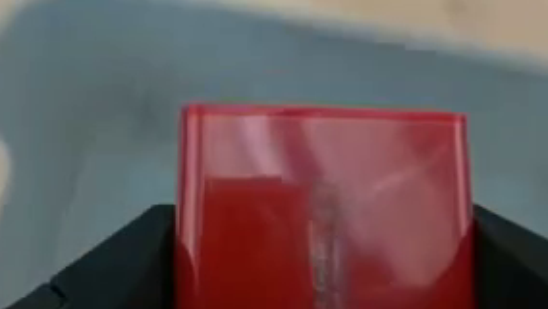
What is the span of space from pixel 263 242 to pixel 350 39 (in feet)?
0.296

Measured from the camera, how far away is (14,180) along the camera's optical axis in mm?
171

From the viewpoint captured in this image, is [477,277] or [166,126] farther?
[166,126]

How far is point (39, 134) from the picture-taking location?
0.592ft

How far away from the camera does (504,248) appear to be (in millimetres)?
86

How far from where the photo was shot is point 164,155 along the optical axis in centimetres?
21.8

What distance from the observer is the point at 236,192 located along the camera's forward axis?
0.087m

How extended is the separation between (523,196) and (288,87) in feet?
0.308

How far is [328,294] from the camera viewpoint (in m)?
0.086

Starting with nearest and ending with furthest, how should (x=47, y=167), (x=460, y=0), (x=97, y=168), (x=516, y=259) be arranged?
1. (x=516, y=259)
2. (x=47, y=167)
3. (x=97, y=168)
4. (x=460, y=0)

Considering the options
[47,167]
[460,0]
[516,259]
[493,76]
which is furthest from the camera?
[460,0]

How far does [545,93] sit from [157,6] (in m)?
0.107

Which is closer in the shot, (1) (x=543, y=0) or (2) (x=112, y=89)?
(2) (x=112, y=89)

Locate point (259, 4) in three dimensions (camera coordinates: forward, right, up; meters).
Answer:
(0.237, -0.006, 0.057)

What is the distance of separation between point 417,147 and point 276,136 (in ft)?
0.068

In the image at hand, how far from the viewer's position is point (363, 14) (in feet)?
0.784

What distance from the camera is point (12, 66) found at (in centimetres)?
15.5

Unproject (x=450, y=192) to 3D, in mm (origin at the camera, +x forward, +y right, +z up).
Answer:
(91, 25, -5)

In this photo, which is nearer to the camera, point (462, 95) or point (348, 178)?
point (348, 178)

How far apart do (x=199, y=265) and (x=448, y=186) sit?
0.121 ft

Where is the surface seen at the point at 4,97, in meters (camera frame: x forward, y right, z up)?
(0.156, -0.069, 0.015)

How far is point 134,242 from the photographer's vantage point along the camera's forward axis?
0.088m

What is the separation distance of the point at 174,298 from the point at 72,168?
13.0cm
